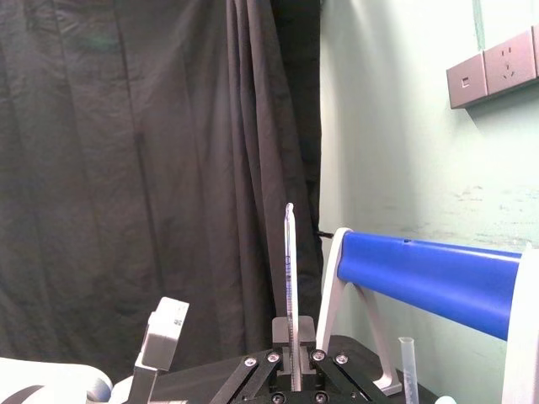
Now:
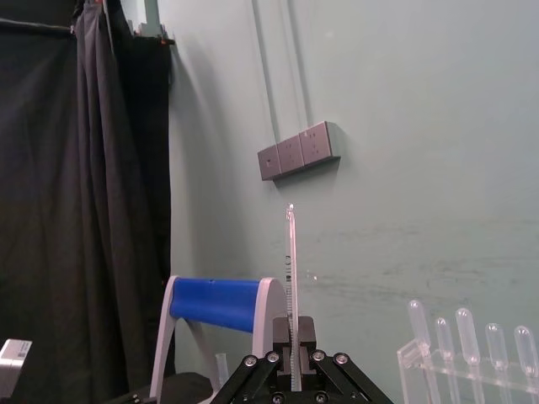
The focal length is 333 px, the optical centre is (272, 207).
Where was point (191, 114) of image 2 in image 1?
[347, 37]
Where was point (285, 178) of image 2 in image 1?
[492, 102]
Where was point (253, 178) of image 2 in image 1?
[431, 109]
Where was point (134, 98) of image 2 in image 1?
[283, 25]
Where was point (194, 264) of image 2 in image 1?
[344, 213]
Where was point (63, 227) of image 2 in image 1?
[217, 169]
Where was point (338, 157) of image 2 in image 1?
out of view
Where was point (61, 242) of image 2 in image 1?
[215, 184]
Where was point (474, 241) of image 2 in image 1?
out of view
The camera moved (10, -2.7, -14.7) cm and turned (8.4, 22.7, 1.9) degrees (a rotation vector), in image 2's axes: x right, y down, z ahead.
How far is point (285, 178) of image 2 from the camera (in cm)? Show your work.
Same point in image 1: (492, 102)
Lens distortion: small
With the camera's turn undone = (492, 102) rotated by (-8.4, -22.7, -1.9) degrees = (329, 161)
Parallax in x = 329 − 285 = 44 px
Pixels from centre = 329 − 272 = 57 px
Depth = (focal length × move right − pixels from centre × move ahead) ÷ parallax = (333 × 10 − 57 × (-14.7)) ÷ 44 = (3330 − (-837.9)) ÷ 44 = 4167.9 ÷ 44 = 94.7 cm
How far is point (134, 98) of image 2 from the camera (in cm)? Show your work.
Same point in image 1: (283, 25)
Lens distortion: small
With the camera's turn undone = (283, 25) rotated by (-8.4, -22.7, -1.9) degrees = (144, 76)
Parallax in y = 76 − 98 = -22 px
Pixels from centre = 76 − 207 = -131 px
Depth = (focal length × move down − pixels from centre × move ahead) ÷ parallax = (333 × (-2.7) − (-131) × (-14.7)) ÷ (-22) = (-899.1 − 1925.7) ÷ (-22) = -2824.8 ÷ (-22) = 128.4 cm
